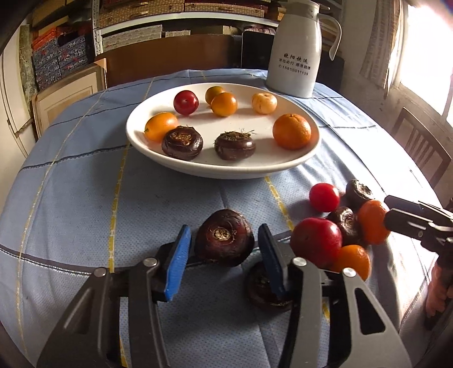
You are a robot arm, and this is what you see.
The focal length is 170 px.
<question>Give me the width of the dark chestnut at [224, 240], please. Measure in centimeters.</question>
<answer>About 4.0 centimeters.</answer>
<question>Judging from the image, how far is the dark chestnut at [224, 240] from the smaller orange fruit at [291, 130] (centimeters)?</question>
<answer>About 13.8 centimeters.</answer>
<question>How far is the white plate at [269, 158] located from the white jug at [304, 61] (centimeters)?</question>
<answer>About 33.6 centimeters.</answer>
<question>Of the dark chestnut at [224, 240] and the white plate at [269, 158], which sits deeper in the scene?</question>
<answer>The white plate.</answer>
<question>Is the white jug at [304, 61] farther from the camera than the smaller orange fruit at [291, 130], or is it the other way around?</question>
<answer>The white jug.</answer>
